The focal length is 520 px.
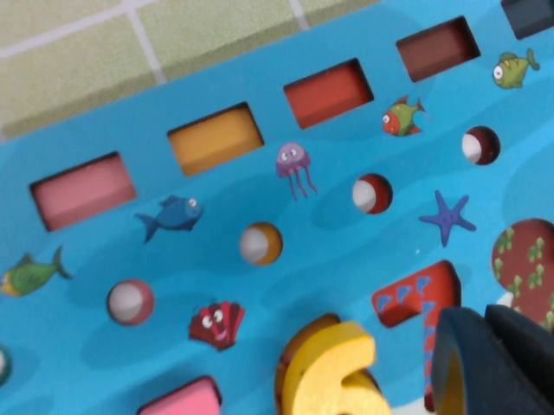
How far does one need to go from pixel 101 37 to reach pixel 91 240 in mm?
61

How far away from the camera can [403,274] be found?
155mm

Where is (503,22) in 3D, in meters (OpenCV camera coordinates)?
(0.071, -0.060, 0.168)

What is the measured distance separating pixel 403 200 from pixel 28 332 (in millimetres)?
109

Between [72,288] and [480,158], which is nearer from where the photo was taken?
[72,288]

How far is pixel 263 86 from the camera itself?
153 millimetres

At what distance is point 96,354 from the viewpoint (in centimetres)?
13.9

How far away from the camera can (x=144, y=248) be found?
0.143m

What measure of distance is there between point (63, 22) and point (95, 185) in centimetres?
5.0

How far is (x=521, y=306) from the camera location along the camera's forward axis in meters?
0.162

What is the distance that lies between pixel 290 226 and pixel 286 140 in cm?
2.5

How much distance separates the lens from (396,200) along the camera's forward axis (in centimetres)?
15.7

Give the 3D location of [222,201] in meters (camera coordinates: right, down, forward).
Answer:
(-0.016, -0.003, 0.148)

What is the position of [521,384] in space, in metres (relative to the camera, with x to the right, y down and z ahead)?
(0.038, 0.027, 0.083)

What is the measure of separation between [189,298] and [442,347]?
0.068m

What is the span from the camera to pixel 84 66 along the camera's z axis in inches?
6.07

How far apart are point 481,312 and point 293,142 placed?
75 millimetres

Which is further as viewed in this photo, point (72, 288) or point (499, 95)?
point (499, 95)

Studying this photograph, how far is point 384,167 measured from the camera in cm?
15.7

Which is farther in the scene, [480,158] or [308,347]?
[480,158]

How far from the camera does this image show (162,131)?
148mm
